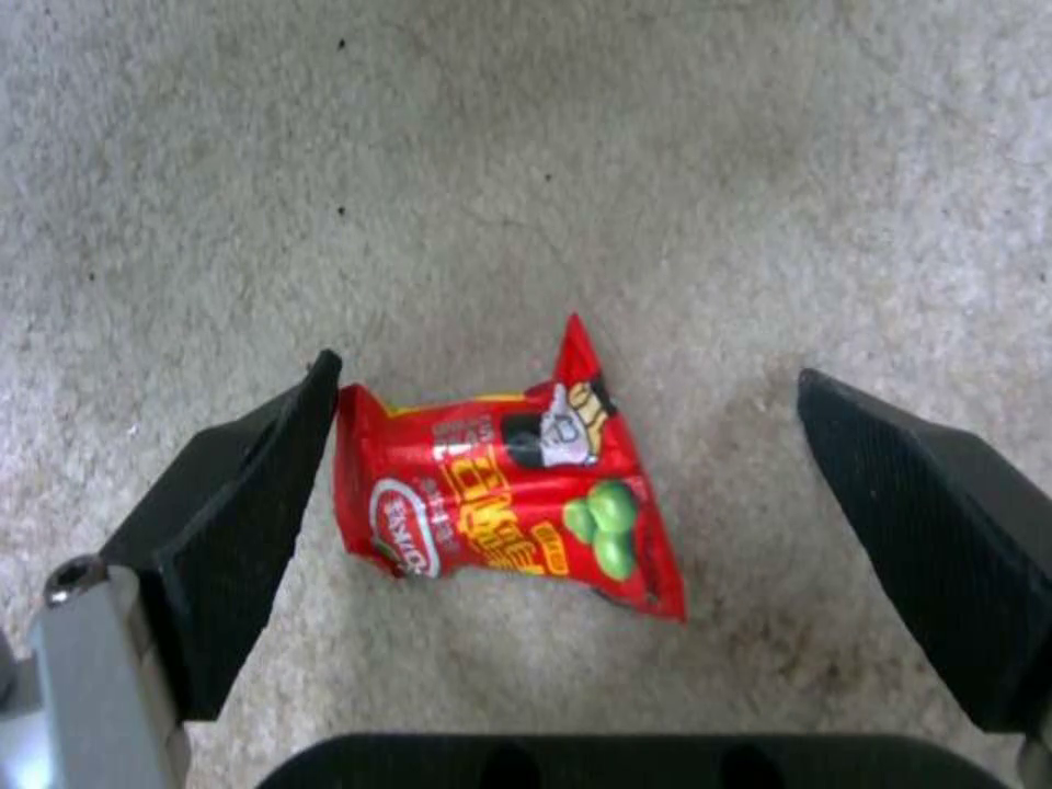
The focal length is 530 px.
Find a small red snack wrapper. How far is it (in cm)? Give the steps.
Pixel: (506, 490)
Edge pixels: (355, 554), (641, 463)
Size in the image = √((641 − 355)² + (554 − 463)²) = 300 px
Physical size ≈ 7.3 cm
Distance from the camera = focal length × physical size ÷ size in the image = 530 × 7.3 ÷ 300 = 12.9 cm
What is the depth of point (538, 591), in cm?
13.3
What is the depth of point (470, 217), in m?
0.150
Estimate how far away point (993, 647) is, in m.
0.073
